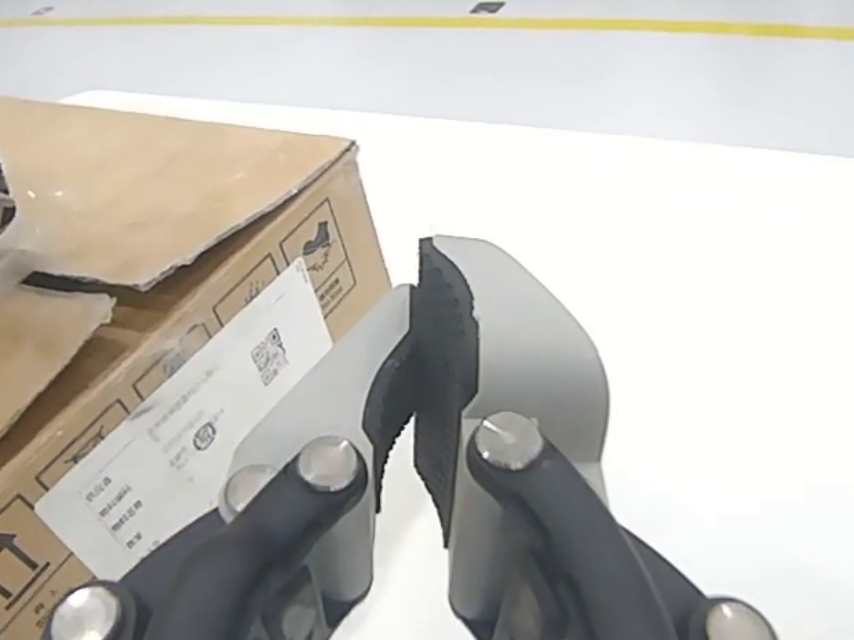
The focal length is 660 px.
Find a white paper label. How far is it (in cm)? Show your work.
Location: (175, 427)
Edge pixels: (73, 552), (323, 317)
Apparent span = √((323 − 73)² + (552 − 317)²) = 343 px
Real span ≈ 12.7 cm
Distance from the camera = focal length × real span ÷ apparent span = 660 × 12.7 ÷ 343 = 24.4 cm
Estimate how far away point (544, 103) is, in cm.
188.7
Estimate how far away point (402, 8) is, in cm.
264.8
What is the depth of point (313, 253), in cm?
27.6
